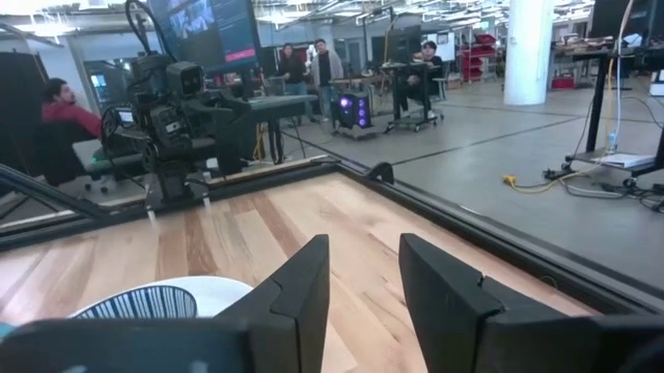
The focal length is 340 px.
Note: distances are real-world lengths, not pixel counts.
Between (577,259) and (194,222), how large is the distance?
2.046 m

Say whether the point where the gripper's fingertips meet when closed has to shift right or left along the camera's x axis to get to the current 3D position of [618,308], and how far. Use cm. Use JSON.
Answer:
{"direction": "right", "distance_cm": 24.9}

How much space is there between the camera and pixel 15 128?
2.893m

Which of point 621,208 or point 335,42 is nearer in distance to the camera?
point 621,208

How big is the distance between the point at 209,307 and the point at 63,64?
556.1 centimetres

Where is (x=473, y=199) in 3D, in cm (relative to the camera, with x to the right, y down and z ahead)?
(112.6, 9.5, 271.1)

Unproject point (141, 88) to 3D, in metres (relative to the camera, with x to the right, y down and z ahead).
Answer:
(-0.334, -0.172, 0.577)

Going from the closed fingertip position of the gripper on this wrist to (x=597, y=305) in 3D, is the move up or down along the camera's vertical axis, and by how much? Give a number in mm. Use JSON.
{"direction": "down", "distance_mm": 93}

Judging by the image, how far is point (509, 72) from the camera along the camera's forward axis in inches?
202.67

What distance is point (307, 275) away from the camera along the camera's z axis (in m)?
0.075

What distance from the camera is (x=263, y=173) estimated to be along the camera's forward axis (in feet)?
2.686

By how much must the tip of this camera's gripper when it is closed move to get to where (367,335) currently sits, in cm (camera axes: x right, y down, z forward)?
(2.1, 12.2, 20.9)

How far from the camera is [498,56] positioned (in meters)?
5.516

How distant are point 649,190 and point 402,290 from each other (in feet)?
10.038

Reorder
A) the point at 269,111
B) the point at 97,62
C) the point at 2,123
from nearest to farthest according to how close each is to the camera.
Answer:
the point at 269,111 < the point at 2,123 < the point at 97,62

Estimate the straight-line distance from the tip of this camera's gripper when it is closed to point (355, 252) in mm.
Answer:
364

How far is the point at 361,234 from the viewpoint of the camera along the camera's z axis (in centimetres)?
51.0

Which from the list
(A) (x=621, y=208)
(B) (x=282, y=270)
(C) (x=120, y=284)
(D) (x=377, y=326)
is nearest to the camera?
(B) (x=282, y=270)

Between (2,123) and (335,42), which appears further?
(335,42)

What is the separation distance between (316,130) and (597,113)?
3.685 meters

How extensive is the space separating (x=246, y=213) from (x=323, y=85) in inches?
187.36

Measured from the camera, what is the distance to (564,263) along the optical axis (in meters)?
0.362

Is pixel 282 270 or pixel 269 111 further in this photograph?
pixel 269 111

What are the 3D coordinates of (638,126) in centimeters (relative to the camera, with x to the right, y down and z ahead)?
(331.5, -66.4, 362.5)

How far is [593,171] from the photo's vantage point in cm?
287.1

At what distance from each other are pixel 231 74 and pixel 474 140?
3.720 metres

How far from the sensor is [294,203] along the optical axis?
0.661 meters
